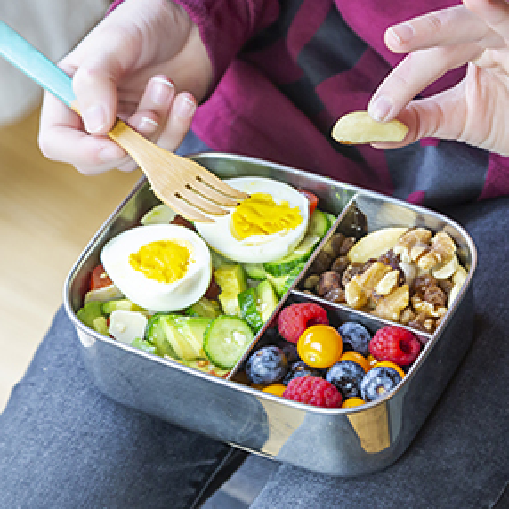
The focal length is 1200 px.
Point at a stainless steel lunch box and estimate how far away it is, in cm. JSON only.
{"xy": [264, 410], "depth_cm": 54.5}
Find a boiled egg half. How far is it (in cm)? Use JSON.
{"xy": [260, 223], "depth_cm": 62.1}
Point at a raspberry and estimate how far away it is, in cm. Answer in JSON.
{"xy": [314, 392], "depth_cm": 55.2}
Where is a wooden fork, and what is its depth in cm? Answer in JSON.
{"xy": [148, 157], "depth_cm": 60.5}
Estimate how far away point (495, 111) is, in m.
0.598
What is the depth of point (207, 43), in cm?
65.9
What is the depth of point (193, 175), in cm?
60.8
